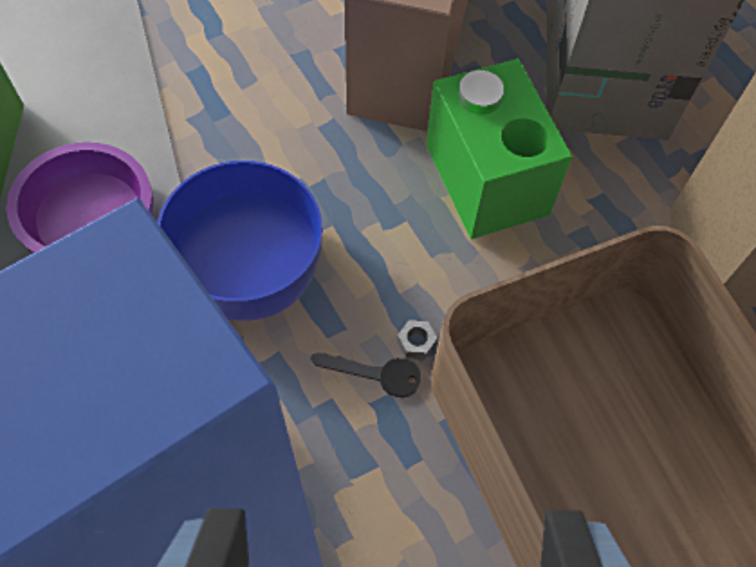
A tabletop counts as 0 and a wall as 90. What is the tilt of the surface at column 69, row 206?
Roughly 0°.

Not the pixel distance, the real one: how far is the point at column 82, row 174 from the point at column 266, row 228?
Roughly 101 millimeters.

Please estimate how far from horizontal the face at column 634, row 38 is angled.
Roughly 90°.

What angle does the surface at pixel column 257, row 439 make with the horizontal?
Roughly 90°.

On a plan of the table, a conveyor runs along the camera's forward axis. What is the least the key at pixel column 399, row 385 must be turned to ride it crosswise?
Roughly 5°.

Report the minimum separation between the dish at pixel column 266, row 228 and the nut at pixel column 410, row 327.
Roughly 49 millimeters.

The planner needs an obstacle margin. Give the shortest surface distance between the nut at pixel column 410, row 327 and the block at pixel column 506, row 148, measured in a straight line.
Roughly 56 millimeters.

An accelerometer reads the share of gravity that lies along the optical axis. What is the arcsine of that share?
Roughly 61°.

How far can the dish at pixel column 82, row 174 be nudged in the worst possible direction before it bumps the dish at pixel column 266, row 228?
Roughly 12 millimeters.

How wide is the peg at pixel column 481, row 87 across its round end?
Roughly 21 millimeters.

